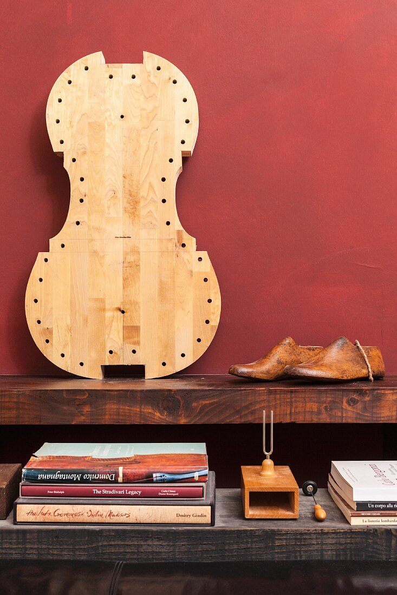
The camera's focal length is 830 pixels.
Prompt: how far away is the wooden cello body mould from the camera in this shot
(Unit: m) Just the number.
Response: 1.77

Prompt: How far is the pair of wooden shoe lasts at (316,363) located from the wooden cello body mould at (123,225) in m? Just the number.
Response: 0.50

Prompt: Distance of the stack of books at (117,486) from the lens in m? Just the number.
Response: 1.46

Prompt: How much distance separates the camera from the pair of wooden shoe lasts in m? Just the number.
Response: 1.61

Prompt: Range to the surface at (228,397) in m? Just the number.
Response: 1.53

